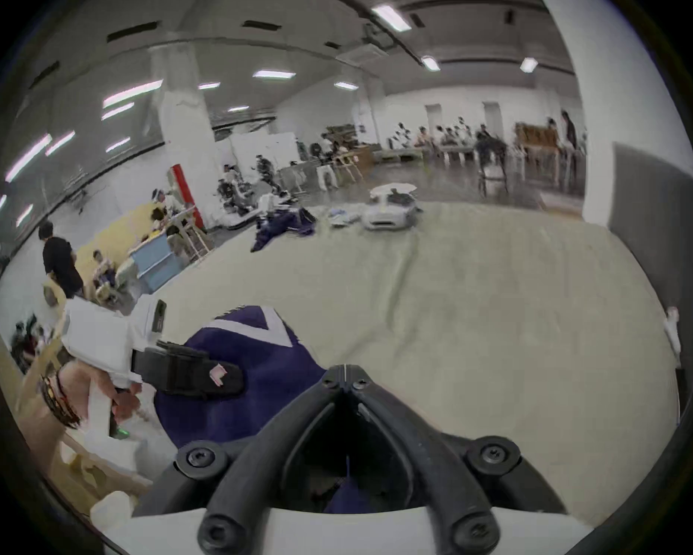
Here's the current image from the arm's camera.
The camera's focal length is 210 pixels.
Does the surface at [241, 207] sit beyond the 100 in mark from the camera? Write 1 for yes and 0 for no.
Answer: 1
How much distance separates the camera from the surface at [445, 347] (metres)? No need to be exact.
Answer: 0.31 m
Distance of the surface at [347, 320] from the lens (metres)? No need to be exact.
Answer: 0.40 m
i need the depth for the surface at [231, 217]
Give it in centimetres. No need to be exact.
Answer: 329 cm
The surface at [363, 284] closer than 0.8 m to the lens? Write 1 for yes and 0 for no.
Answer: 1
